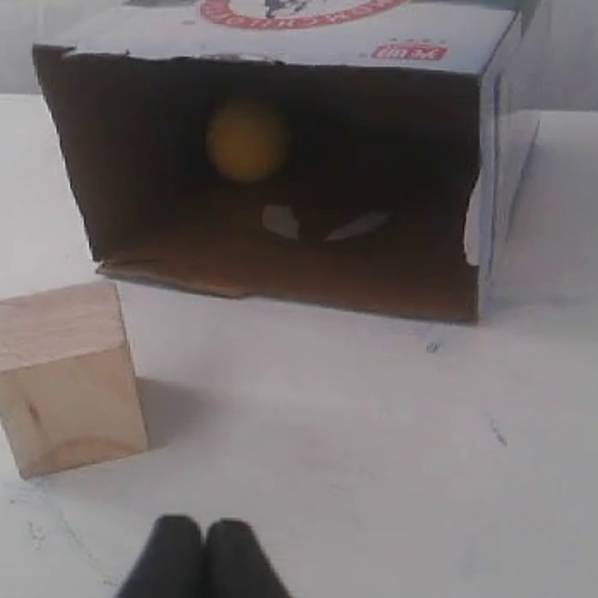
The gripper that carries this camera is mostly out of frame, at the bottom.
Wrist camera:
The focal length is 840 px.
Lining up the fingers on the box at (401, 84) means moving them 0.094 m right and 0.054 m up.
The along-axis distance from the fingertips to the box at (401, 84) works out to 0.300 m.
